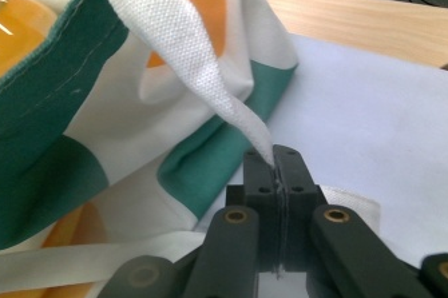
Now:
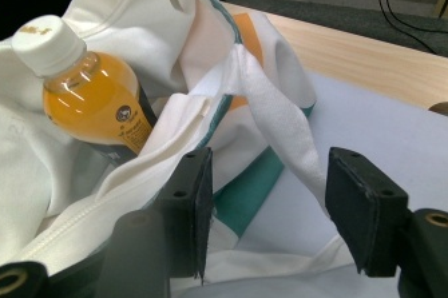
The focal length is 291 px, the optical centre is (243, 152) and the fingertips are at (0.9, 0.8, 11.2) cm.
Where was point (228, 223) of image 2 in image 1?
[182, 200]
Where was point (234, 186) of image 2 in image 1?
[193, 158]
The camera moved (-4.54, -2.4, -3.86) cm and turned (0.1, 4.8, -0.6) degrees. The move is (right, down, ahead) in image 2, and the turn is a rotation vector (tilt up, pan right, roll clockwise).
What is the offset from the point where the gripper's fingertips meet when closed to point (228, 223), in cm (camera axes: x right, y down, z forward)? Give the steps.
Match in image 1: (182, 200)
Lens distortion: small
Corrected for the turn = (182, 200) rotated by (-0.1, -4.8, 0.6) degrees = (155, 201)
Disparity in x = 155 - 228 = -73 px
Pixels from centre = 155 - 243 = -88 px
Depth = (focal length × move right - pixels from centre × move ahead) / disparity = (291 × (-4.54) - (-88) × (-3.86)) / (-73) = (-1321.14 - 339.68) / (-73) = -1660.82 / (-73) = 22.8 cm
Right of the camera = (x - centre x) × depth / focal length = (228 - 243) × 22.8 / 291 = -1.2 cm
Down from the camera = (y - centre y) × depth / focal length = (223 - 152) × 22.8 / 291 = 5.6 cm
Offset = (right, down, depth) - fingertips = (-1.2, 5.6, 22.8) - (0.9, 0.8, 11.2) = (-2.1, 4.8, 11.6) cm
If I closed now, would that point be between the fingertips? no
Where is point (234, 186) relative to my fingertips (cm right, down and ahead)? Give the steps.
Match in image 1: (193, 158)
Lens distortion: small
Corrected for the turn = (193, 158) rotated by (-0.1, -4.8, 0.6) degrees = (167, 158)
Disparity in x = 167 - 234 = -67 px
Pixels from centre = 167 - 243 = -76 px
Depth = (focal length × move right - pixels from centre × move ahead) / disparity = (291 × (-4.54) - (-76) × (-3.86)) / (-67) = (-1321.14 - 293.36) / (-67) = -1614.5 / (-67) = 24.1 cm
Right of the camera = (x - centre x) × depth / focal length = (234 - 243) × 24.1 / 291 = -0.7 cm
Down from the camera = (y - centre y) × depth / focal length = (186 - 152) × 24.1 / 291 = 2.8 cm
Offset = (right, down, depth) - fingertips = (-0.7, 2.8, 24.1) - (0.9, 0.8, 11.2) = (-1.6, 2.0, 12.9) cm
If I closed now, would that point be between the fingertips? no
